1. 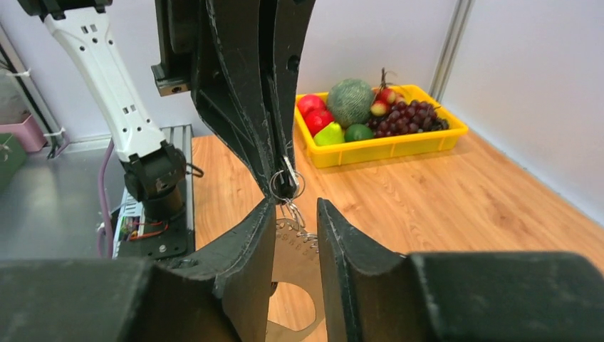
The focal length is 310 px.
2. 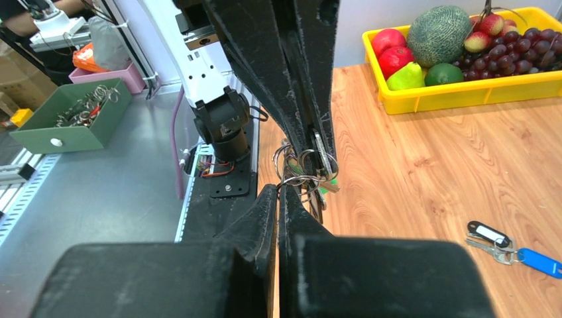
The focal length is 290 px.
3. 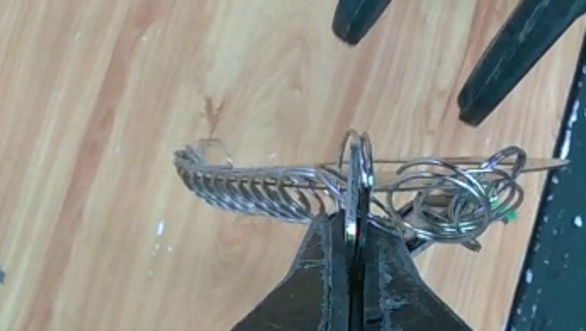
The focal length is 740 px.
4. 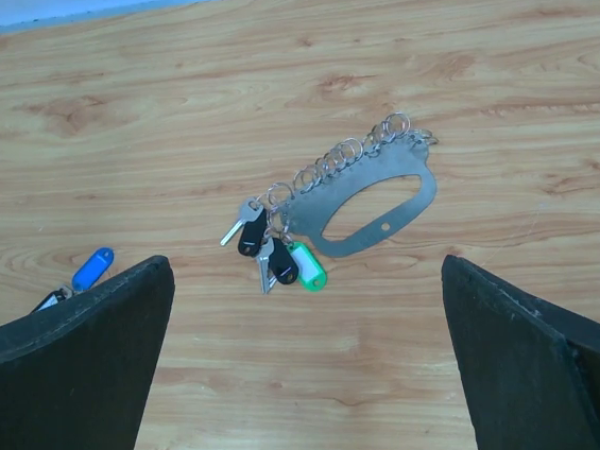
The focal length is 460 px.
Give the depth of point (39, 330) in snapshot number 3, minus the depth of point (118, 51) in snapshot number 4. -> -11.2 cm
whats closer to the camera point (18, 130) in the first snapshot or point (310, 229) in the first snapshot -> point (310, 229) in the first snapshot
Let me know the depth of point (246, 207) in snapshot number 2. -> around 47.4 cm
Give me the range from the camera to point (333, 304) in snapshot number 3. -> around 9.9 cm
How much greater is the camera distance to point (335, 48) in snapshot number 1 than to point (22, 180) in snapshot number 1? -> around 16.2 cm
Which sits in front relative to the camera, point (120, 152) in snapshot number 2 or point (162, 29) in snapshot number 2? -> point (162, 29) in snapshot number 2
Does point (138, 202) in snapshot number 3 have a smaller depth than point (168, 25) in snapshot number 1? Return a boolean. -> false
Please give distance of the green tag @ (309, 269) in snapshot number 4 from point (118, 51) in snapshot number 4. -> around 37.9 cm
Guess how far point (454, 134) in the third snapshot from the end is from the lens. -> around 50.3 cm
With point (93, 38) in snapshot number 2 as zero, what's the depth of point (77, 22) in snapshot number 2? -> around 40.9 cm
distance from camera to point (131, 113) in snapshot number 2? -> around 71.5 cm
